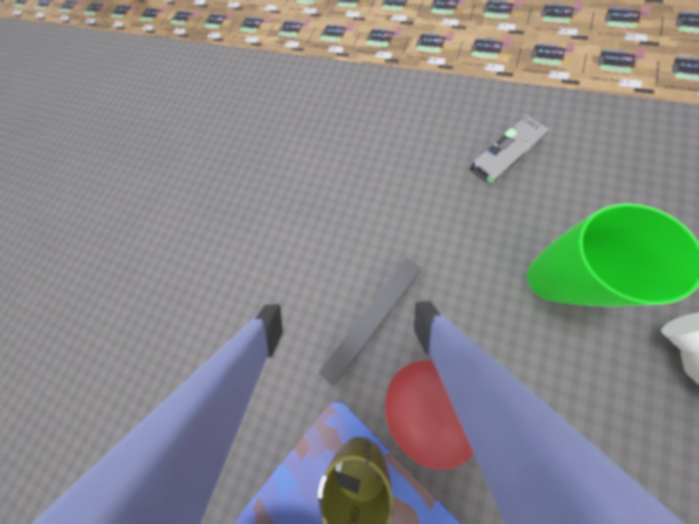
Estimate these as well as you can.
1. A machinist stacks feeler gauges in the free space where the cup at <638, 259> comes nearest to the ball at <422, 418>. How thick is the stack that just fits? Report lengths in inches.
about 3.7 inches
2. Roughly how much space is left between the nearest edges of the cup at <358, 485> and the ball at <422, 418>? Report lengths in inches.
about 0.7 inches
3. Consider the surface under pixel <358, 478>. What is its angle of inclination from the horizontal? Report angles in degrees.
about 0 degrees
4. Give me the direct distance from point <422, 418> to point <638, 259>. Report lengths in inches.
about 7.4 inches
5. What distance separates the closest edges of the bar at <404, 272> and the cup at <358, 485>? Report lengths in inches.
about 1.6 inches
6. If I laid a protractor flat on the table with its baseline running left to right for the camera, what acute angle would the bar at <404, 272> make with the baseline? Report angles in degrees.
about 51 degrees
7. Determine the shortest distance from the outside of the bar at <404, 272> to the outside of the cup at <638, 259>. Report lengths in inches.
about 3.6 inches
